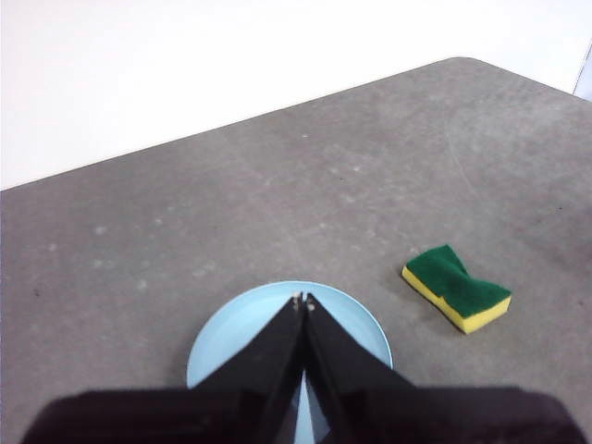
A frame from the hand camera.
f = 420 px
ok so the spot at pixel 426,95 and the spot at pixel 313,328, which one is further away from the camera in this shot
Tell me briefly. The spot at pixel 426,95 is deeper.
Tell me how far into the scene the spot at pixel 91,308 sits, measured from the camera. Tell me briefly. Approximately 0.500 metres.
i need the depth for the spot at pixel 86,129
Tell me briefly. Depth: 0.700 metres.
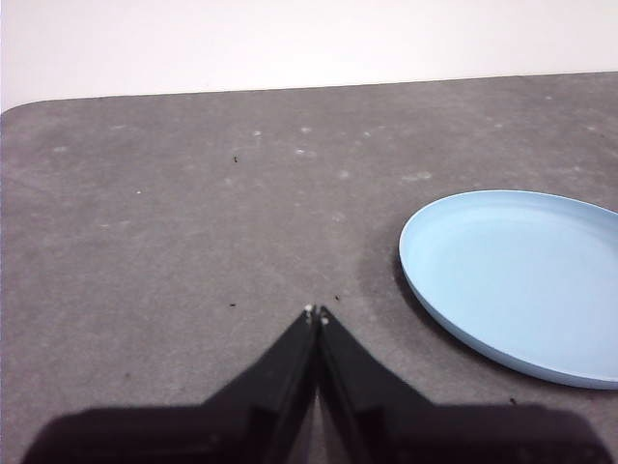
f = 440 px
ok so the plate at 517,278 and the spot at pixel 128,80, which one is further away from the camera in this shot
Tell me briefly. The spot at pixel 128,80 is deeper.
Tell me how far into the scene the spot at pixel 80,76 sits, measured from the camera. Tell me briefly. Approximately 0.674 metres.
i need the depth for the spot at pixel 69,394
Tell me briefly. Depth: 0.241 metres.
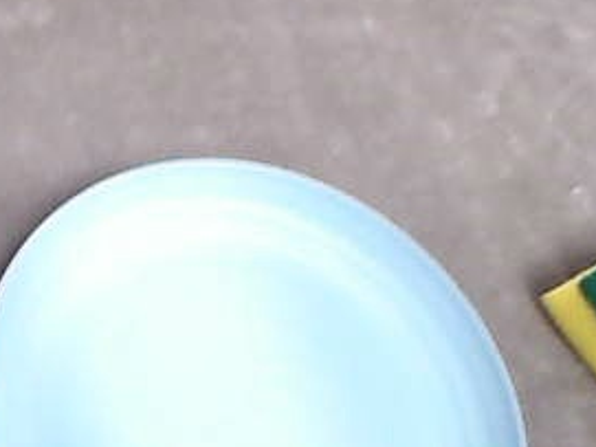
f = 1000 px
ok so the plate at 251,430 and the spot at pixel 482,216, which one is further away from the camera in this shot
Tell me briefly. The spot at pixel 482,216 is deeper.
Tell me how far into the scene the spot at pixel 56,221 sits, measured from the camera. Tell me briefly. Approximately 0.350 metres.
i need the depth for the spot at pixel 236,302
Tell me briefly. Depth: 0.376 metres.
